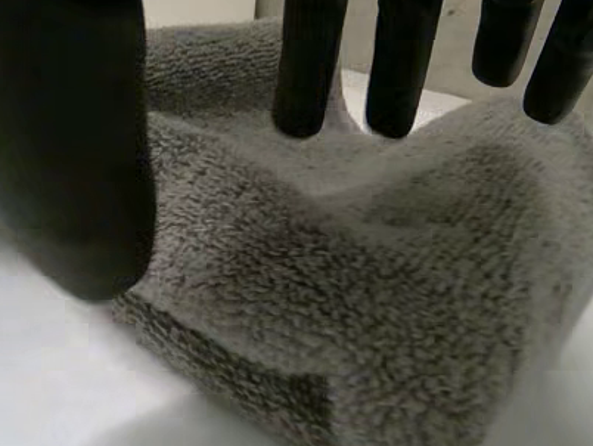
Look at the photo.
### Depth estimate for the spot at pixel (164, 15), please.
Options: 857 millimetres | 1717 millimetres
857 millimetres

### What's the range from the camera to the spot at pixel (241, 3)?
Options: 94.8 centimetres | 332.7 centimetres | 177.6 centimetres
94.8 centimetres

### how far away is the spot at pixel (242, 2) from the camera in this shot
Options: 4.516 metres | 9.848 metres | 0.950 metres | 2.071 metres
0.950 metres

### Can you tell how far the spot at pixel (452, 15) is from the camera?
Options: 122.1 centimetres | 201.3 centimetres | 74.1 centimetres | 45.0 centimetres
74.1 centimetres

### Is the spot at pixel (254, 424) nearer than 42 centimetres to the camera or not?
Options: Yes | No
Yes

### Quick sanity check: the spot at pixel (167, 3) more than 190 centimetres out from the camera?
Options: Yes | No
No

